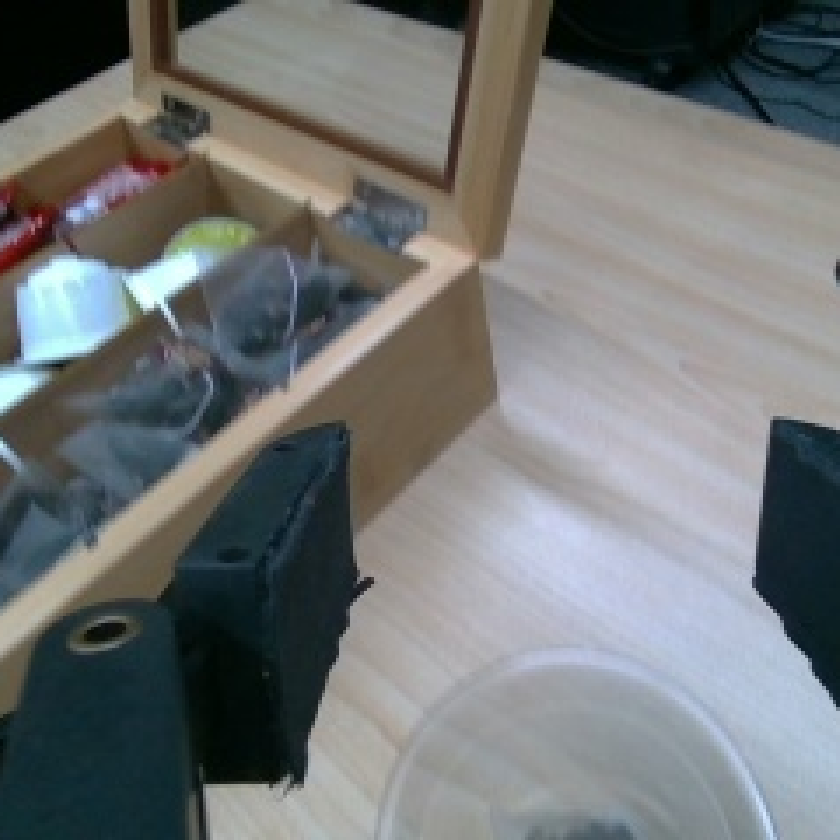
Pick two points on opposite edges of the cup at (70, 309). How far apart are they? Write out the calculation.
True size ≈ 4.0 cm
Opposite edges: (19, 309), (131, 309)
Apparent size = 131 - 19 = 112 px
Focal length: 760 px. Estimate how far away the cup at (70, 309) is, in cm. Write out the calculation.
Distance from the camera = focal length × true size / apparent size = 760 × 4.0 / 112 = 27.1 cm
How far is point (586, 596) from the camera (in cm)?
26.1
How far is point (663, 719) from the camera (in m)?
0.145
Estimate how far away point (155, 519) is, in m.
0.209
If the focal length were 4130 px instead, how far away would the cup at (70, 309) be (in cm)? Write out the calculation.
Distance from the camera = focal length × true size / apparent size = 4130 × 4.0 / 112 = 147.5 cm
